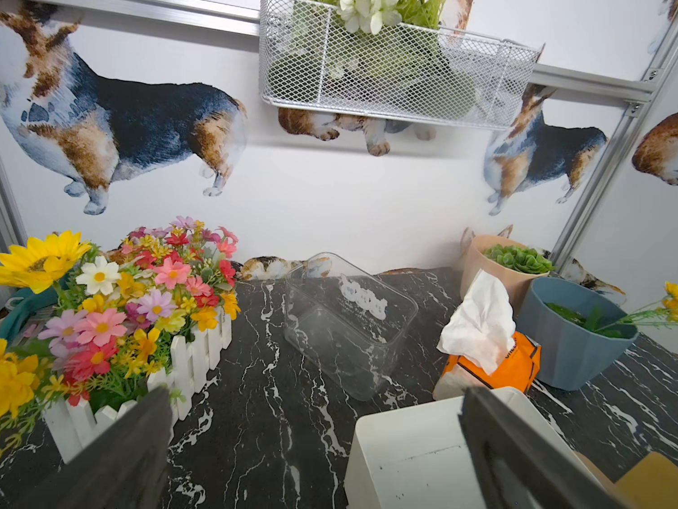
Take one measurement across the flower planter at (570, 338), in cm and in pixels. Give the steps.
Physical span ≈ 16.3 cm
Endpoints: (549, 385), (592, 291)
Span in pixels = √((592 − 549)² + (385 − 291)²) = 103 px
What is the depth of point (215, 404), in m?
0.388
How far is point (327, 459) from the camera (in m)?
0.350
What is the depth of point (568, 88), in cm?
62.9
